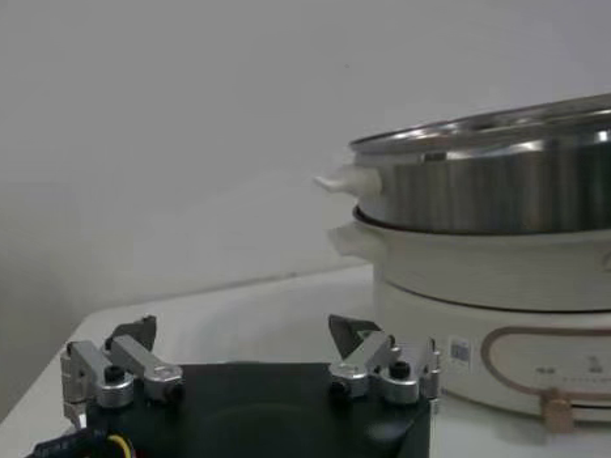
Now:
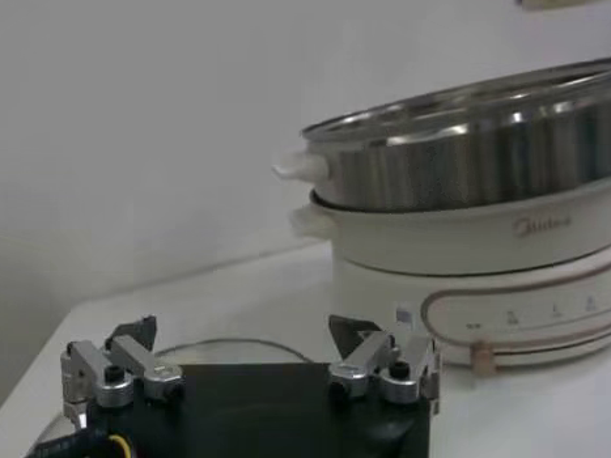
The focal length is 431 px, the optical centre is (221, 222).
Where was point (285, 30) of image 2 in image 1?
[329, 43]
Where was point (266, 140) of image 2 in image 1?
[301, 155]
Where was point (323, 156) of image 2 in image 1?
[376, 169]
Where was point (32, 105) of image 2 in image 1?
[63, 103]
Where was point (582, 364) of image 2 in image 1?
out of view
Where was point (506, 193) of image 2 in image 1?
[589, 220]
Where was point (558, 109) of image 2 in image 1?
out of view
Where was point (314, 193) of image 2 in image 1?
[358, 210]
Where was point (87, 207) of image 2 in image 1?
[110, 211]
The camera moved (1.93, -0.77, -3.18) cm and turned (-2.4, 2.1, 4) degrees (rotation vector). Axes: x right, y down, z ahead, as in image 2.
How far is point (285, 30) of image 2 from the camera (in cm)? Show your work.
Match in image 1: (329, 43)
Lens distortion: small
With the camera's turn undone = (329, 43) rotated by (2.4, -2.1, -4) degrees = (301, 16)
Shift in x = 301 - 285 = 16 px
Pixels from centre = 301 - 221 = 80 px
Depth = (focal length · move right - pixels from centre · move ahead) / shift = (431 · 1.93 - 80 · (-3.18)) / 16 = (831.83 - (-254.4)) / 16 = 1086.23 / 16 = 67.9 cm
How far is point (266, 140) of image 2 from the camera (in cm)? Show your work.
Match in image 1: (301, 155)
Lens distortion: small
With the camera's turn undone = (301, 155) rotated by (2.4, -2.1, -4) degrees = (280, 132)
Shift in x = 280 - 266 = 14 px
Pixels from centre = 280 - 221 = 59 px
Depth = (focal length · move right - pixels from centre · move ahead) / shift = (431 · 1.93 - 59 · (-3.18)) / 14 = (831.83 - (-187.62)) / 14 = 1019.45 / 14 = 72.8 cm
